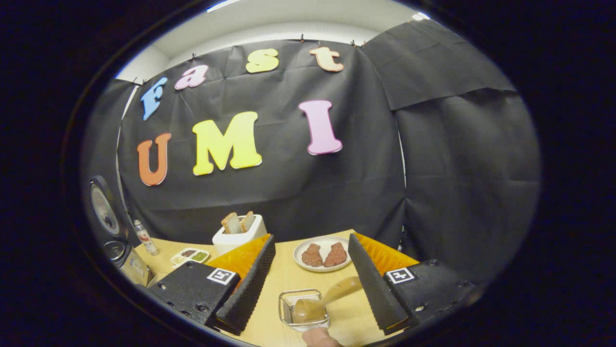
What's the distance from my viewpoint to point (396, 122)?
0.761 metres
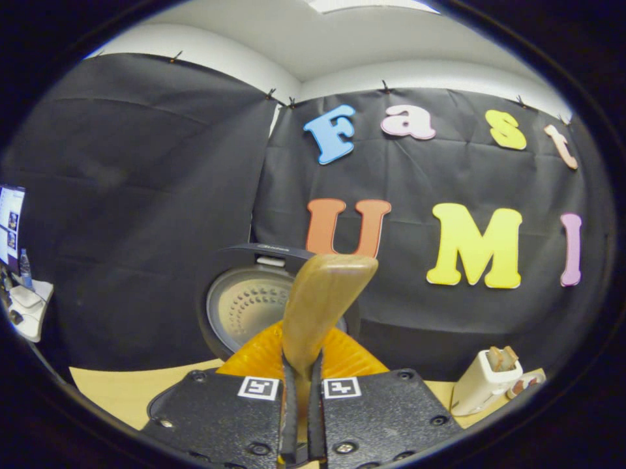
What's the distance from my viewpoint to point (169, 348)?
0.549 metres
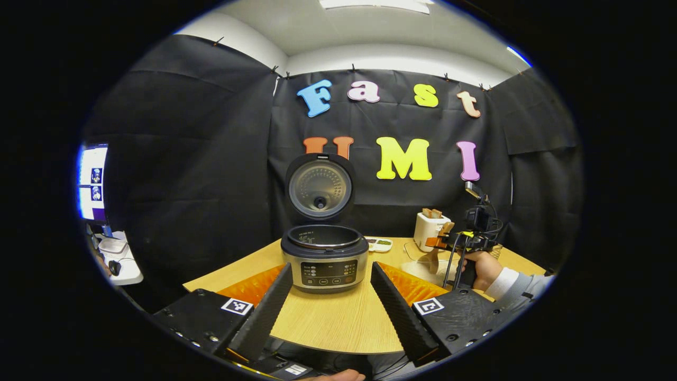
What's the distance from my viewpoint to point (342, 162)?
0.497 metres
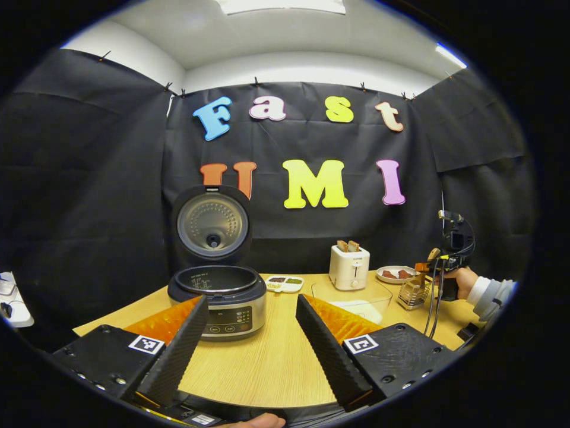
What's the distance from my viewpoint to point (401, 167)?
0.987 metres
